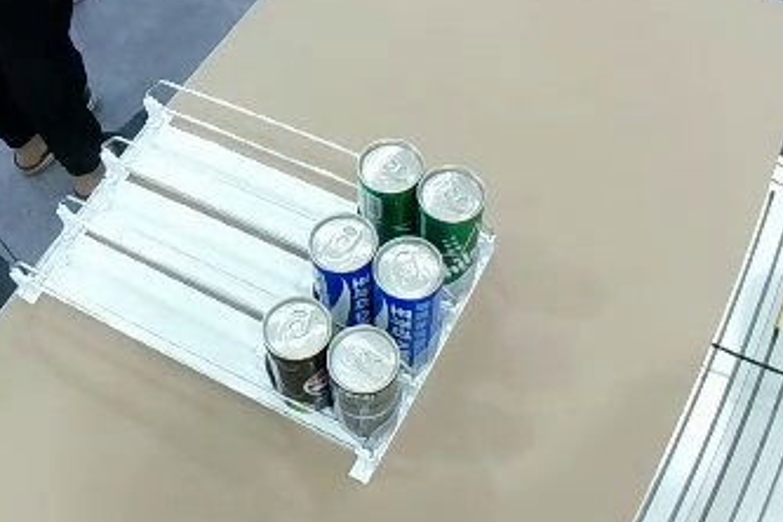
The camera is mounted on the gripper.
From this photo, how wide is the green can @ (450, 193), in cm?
4.6 cm, roughly.
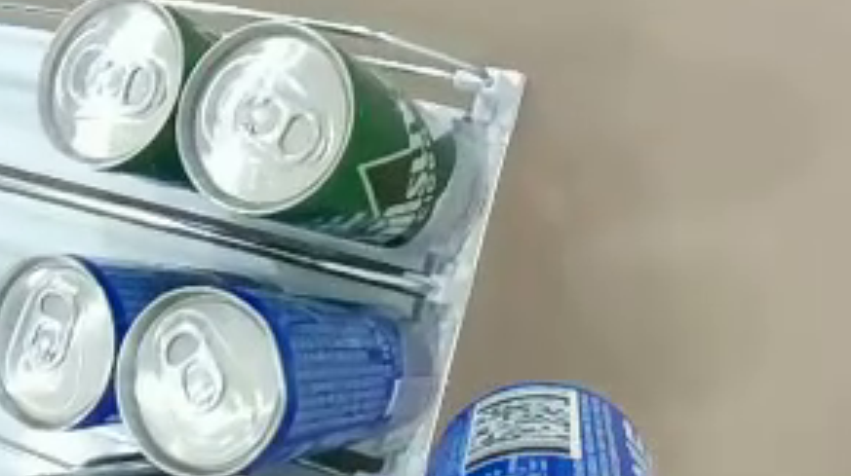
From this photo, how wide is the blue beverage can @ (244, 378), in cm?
4.8 cm, roughly.
